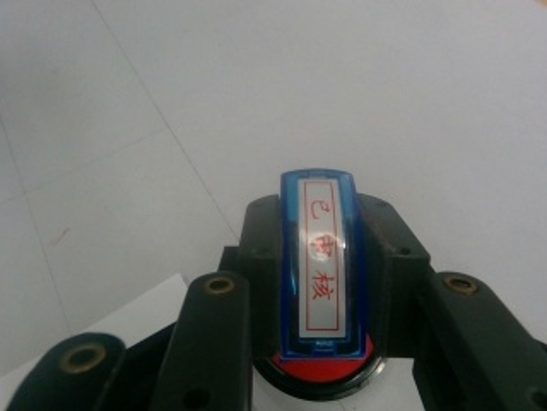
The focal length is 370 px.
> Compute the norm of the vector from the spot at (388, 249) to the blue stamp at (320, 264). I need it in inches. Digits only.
0.7
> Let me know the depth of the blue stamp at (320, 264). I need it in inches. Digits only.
3.4
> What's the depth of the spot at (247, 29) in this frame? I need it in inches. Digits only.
11.1
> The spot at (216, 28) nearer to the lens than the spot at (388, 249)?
nope
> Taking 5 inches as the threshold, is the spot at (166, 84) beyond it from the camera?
yep
